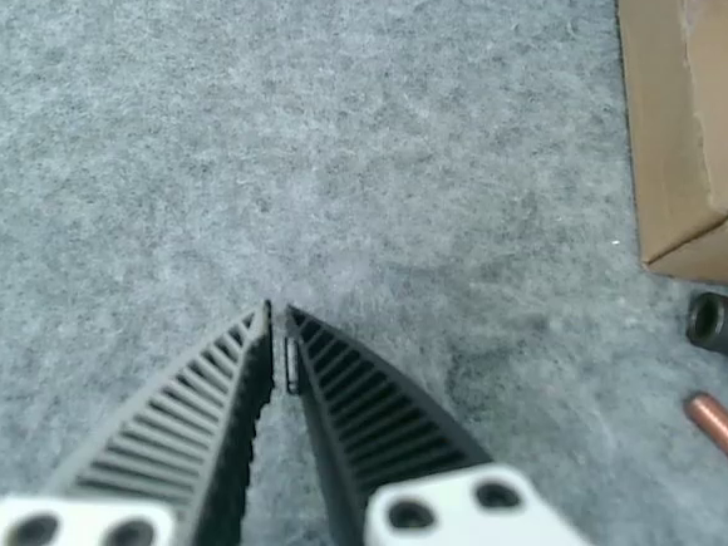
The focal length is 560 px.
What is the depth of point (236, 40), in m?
0.222
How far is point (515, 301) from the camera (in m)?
0.181
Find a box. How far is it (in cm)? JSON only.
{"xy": [678, 108], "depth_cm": 18.4}
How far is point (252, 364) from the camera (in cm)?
10.9
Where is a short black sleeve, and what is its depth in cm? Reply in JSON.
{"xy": [716, 321], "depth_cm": 17.1}
